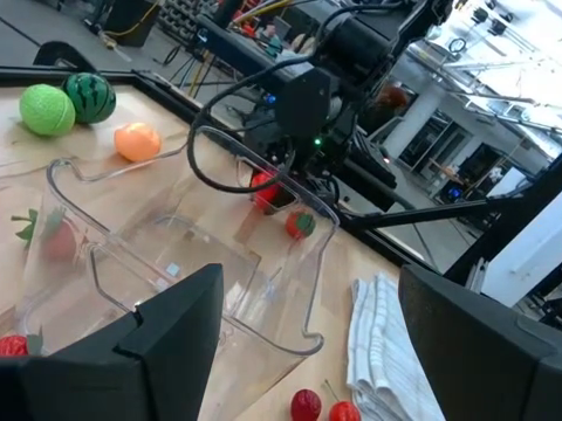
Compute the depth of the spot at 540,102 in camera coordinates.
363.7 centimetres, roughly.
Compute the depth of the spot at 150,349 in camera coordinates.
6.0 centimetres, roughly.
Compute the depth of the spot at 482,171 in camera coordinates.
373.0 centimetres, roughly.
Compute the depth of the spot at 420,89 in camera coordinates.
387.0 centimetres, roughly.
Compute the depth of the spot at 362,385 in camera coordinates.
32.3 centimetres, roughly.
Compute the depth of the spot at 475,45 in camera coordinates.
379.7 centimetres, roughly.
